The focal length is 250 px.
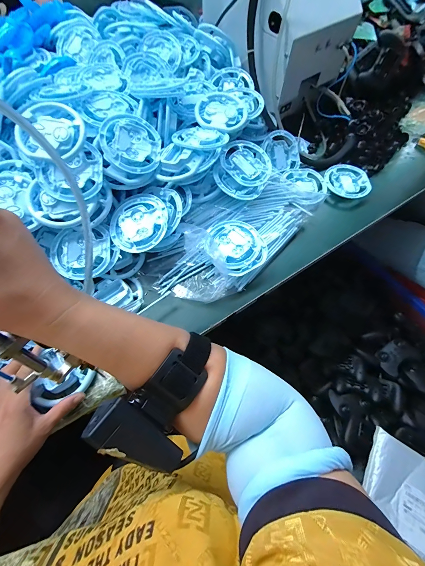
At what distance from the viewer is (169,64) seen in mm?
547

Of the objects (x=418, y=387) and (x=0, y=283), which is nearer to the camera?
(x=0, y=283)

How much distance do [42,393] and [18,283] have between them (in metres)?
0.290

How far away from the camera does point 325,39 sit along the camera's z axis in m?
0.539

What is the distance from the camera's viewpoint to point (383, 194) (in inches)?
30.67

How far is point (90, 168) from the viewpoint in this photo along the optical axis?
16.26 inches

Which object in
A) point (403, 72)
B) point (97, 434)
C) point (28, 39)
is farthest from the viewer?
point (403, 72)

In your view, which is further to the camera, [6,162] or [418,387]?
[418,387]

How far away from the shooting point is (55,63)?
527 mm

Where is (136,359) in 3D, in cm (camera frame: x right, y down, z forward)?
(-5.6, 5.6, 18.5)

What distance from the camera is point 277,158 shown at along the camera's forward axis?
0.591 metres

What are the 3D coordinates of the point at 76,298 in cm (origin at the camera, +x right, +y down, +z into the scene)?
(-9.9, 1.1, 18.3)

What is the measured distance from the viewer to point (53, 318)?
0.166 m

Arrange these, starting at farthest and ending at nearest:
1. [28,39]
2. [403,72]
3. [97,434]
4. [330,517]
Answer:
[403,72] → [28,39] → [97,434] → [330,517]

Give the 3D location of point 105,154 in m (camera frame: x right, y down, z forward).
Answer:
(-0.182, -0.219, 0.429)

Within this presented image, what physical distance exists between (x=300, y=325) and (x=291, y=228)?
40.1cm

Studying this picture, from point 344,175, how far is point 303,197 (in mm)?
139

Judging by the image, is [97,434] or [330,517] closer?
[330,517]

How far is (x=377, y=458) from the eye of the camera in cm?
64.5

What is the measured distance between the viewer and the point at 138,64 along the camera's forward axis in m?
0.523

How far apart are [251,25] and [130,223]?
0.483 m

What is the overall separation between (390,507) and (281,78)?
1020 mm

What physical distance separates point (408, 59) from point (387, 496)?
1162 millimetres
